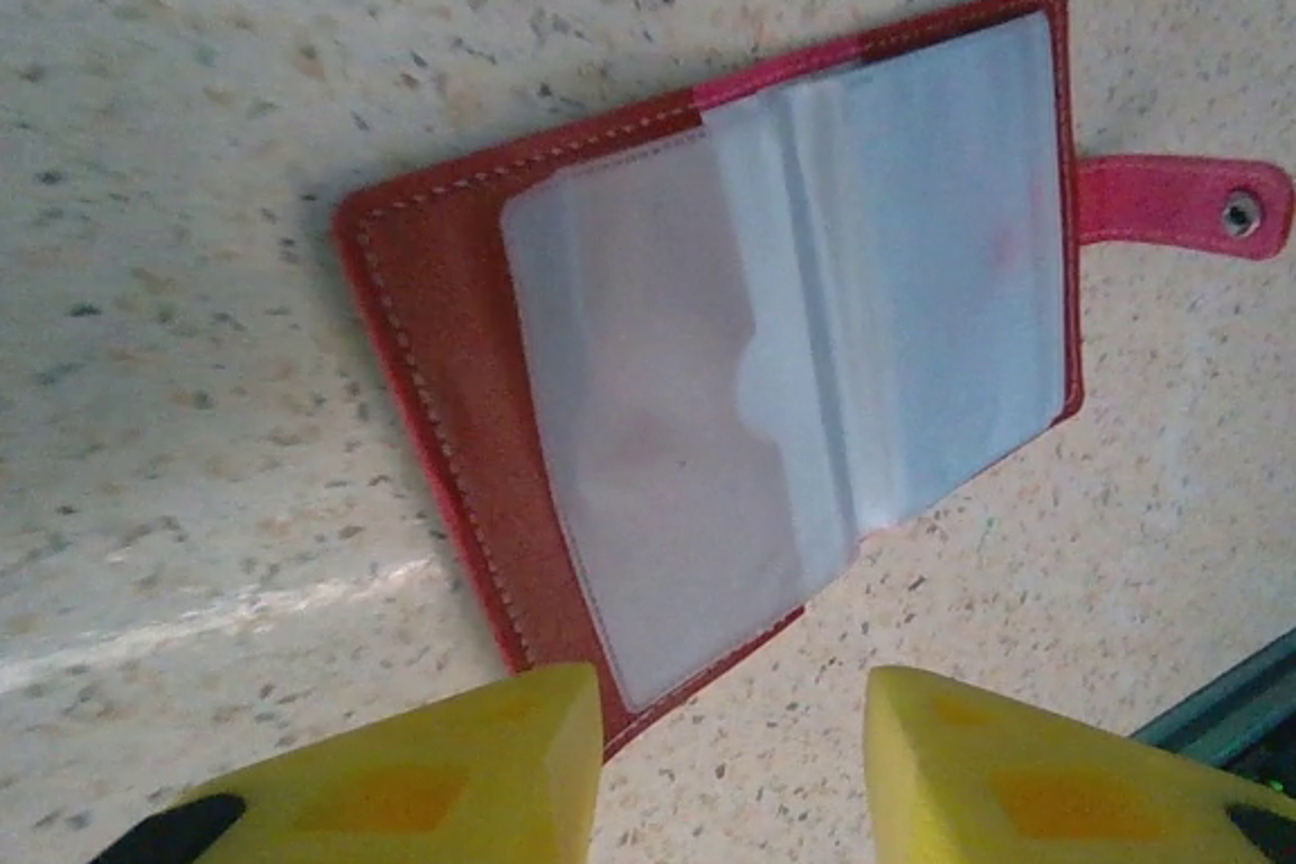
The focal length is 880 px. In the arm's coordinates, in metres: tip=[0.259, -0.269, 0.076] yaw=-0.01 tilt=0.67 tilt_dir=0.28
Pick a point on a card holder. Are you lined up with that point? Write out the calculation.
Card holder: at (793, 275)
Where the gripper would land, going straight down: (513, 519)
Error right in the image ≈ 0.054 m
Error up in the image ≈ 0.034 m
Image right, in the arm's axes = (cos(yaw), sin(yaw)) = (cos(-0.01), sin(-0.01)) = (1.000, -0.010)
Image up, in the arm's axes = (-sin(yaw), cos(yaw)) = (0.010, 1.000)
Move = error right × image right + error up × image up = 0.054 × (1.000, -0.010) + 0.034 × (0.010, 1.000) = (0.054, 0.033) m
New position = tip + move = (0.259, -0.269) + (0.054, 0.033) = (0.313, -0.236) m
Length of the move = √(0.054² + 0.033²) = 0.063 m
Lined up (within 0.02 m)? 0.063 ≥ 0.02, so no
